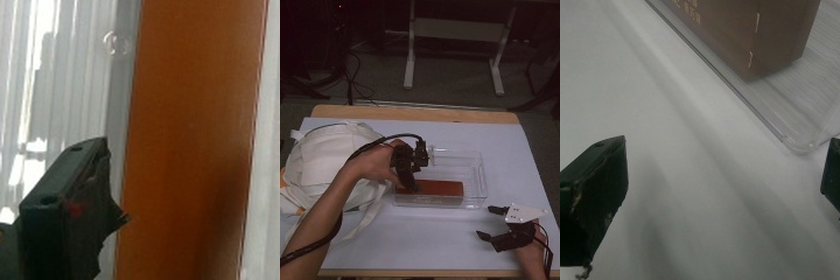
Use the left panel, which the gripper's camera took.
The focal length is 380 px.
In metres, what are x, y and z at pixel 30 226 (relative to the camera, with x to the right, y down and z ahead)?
(-0.021, 0.017, 0.075)

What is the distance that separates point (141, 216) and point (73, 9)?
13.2 cm

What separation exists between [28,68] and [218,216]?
0.14 metres

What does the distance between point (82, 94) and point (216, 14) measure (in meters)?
0.10

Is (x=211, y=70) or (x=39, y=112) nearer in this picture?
(x=211, y=70)

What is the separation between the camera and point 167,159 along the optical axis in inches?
5.09

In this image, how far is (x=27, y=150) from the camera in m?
0.21

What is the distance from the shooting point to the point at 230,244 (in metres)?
0.13

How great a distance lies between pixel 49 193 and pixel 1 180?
14.6cm

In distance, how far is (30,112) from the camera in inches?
8.33

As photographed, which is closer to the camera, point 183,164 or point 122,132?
point 183,164

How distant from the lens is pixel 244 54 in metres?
0.13

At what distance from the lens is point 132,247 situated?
0.13m

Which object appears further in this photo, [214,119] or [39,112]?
[39,112]

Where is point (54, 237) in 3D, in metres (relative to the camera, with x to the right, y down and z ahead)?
(-0.016, 0.019, 0.074)

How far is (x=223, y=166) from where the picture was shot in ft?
0.42

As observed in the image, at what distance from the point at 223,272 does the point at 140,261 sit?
29 millimetres

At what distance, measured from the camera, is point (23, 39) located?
21.4 centimetres

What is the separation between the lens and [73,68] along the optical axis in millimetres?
210

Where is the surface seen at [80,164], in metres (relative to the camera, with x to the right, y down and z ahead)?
(-0.014, 0.006, 0.091)

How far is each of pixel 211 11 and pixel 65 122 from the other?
10.8 centimetres
